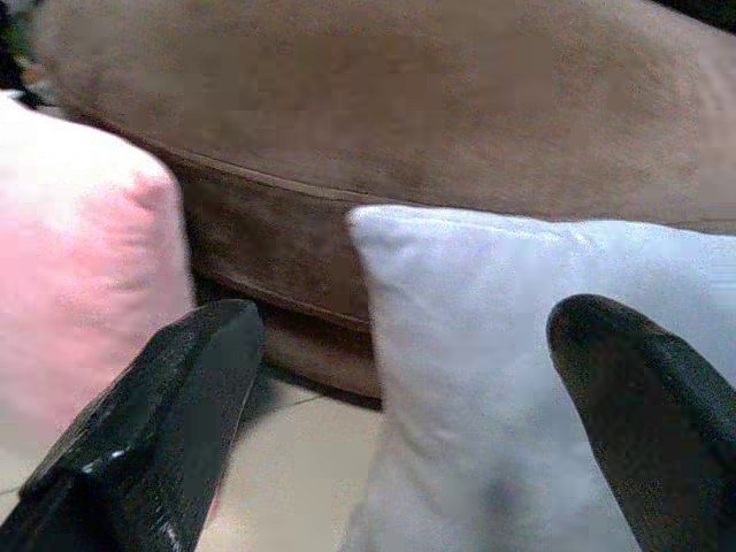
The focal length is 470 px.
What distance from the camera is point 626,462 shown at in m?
0.078

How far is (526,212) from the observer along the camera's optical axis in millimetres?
266

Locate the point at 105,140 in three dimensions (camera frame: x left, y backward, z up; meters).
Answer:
(0.147, -0.258, 0.075)

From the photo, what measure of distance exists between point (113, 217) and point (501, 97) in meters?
0.230

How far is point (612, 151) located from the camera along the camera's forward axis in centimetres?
26.4

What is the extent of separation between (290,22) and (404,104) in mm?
98

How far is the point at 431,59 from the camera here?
281 mm

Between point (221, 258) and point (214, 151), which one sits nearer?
point (214, 151)

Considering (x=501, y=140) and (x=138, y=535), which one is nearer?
(x=138, y=535)

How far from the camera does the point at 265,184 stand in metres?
0.300

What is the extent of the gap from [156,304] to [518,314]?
0.245 meters

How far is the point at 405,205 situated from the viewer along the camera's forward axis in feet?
0.913

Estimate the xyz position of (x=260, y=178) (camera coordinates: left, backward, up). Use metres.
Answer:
(0.071, -0.297, 0.062)

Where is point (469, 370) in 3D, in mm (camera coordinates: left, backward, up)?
(-41, -200, -39)

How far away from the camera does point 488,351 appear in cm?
19.3

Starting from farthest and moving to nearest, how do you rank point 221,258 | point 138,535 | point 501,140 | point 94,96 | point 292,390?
point 292,390 > point 221,258 > point 94,96 > point 501,140 > point 138,535

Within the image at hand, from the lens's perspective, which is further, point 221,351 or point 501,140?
point 501,140

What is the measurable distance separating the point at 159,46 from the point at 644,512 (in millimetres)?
342

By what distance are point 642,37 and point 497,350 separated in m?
0.255

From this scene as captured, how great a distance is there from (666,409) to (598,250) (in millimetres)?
136

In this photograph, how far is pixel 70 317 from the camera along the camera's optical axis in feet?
0.938

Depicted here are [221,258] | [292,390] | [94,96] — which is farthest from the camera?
[292,390]

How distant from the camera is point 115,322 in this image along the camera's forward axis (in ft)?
0.994
